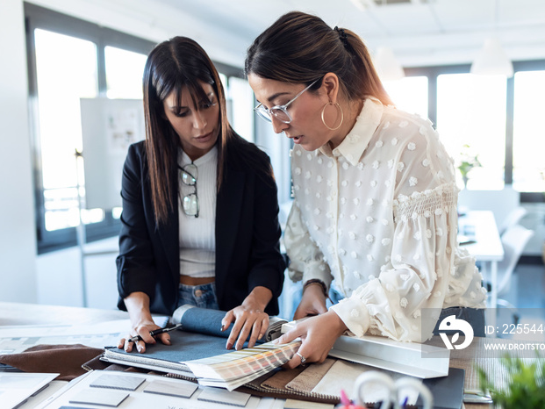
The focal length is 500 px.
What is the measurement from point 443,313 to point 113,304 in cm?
354

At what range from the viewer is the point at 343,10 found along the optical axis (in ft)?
16.5

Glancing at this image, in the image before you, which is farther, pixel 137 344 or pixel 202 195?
pixel 202 195

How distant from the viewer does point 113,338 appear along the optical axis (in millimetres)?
1211

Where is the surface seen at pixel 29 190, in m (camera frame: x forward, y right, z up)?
(3.15, -1.51, 0.08)

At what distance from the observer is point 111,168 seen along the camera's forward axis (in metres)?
3.48

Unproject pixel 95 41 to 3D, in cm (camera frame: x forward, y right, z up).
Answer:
(402, -141, 129)

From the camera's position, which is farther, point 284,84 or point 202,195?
point 202,195

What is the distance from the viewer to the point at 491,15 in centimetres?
531

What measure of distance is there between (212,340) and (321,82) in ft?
2.08

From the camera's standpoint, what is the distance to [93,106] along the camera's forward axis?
3.40 metres

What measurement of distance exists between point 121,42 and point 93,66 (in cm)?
42

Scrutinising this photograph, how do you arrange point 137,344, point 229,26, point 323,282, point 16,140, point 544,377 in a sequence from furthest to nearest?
point 229,26 → point 16,140 → point 323,282 → point 137,344 → point 544,377

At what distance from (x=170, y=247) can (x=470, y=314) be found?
0.81 meters

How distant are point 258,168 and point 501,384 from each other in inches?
34.2

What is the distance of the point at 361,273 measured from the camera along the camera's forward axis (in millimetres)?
1254

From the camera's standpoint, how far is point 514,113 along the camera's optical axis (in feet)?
21.2

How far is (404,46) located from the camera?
6.52 meters

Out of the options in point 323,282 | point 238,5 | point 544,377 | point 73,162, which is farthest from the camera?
point 238,5

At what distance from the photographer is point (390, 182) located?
115 centimetres

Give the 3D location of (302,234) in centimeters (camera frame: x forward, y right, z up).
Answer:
(145, 9, -9)

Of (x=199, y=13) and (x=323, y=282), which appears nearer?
(x=323, y=282)

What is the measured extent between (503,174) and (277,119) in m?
6.23
